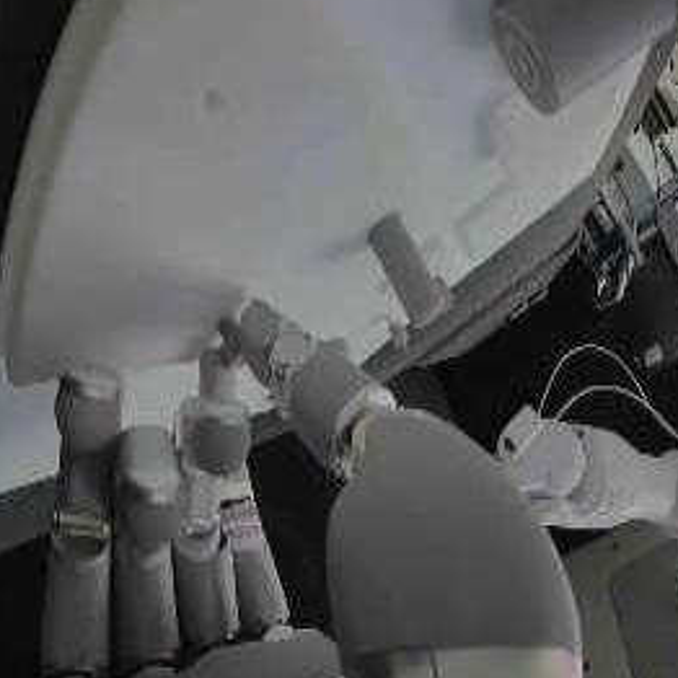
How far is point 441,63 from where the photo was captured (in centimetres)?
10.9

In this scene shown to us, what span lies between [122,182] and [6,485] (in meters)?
0.169

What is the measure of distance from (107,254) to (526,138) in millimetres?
209

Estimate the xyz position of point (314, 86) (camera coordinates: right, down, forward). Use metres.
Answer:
(-0.005, -0.050, 0.080)

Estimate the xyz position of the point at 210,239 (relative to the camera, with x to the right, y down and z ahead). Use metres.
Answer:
(-0.035, -0.024, 0.095)

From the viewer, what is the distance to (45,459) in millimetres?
137

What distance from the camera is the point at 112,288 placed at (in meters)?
0.080

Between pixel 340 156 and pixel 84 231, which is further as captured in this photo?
pixel 340 156

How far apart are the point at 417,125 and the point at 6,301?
0.483 ft

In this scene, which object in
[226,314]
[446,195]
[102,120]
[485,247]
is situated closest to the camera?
[102,120]

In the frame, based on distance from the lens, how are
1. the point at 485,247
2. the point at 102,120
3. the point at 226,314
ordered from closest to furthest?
the point at 102,120 < the point at 226,314 < the point at 485,247

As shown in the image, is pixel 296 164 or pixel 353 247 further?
pixel 353 247

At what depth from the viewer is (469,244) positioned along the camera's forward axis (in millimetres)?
287

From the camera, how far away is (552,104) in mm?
95

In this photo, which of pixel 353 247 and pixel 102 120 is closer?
pixel 102 120

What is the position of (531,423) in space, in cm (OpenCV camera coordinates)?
(23.1, 7.0, 37.9)

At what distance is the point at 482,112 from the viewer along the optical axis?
0.472ft

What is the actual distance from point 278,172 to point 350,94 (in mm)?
26

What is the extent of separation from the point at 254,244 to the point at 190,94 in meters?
0.052

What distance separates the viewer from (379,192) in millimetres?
137

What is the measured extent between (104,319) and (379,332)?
11.67 inches

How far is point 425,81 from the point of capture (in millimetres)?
113

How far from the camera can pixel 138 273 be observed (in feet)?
0.274
